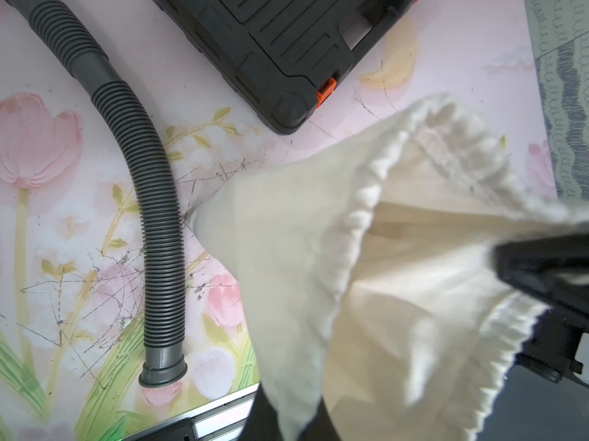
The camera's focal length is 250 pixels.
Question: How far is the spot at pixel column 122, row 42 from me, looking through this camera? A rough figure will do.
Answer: 0.32 m

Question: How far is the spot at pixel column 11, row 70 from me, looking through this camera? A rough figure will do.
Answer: 0.29 m

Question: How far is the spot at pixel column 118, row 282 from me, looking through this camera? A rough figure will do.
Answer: 0.32 m

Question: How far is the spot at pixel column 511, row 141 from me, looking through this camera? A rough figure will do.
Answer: 0.49 m

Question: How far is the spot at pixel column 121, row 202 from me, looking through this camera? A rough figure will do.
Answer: 0.32 m

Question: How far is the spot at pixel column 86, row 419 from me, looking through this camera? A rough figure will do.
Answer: 0.32 m

